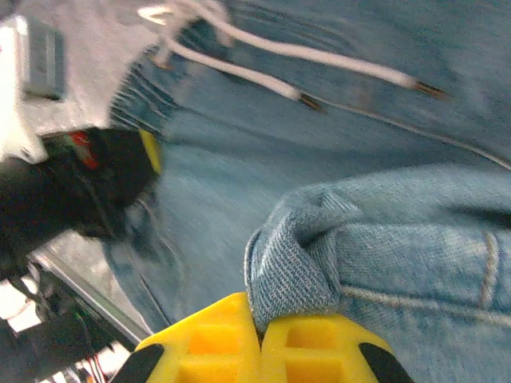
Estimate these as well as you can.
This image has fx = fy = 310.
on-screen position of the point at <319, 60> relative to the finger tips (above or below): above
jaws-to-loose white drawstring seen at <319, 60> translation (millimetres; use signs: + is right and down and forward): [43, -63, 163]
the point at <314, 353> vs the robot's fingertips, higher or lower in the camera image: lower
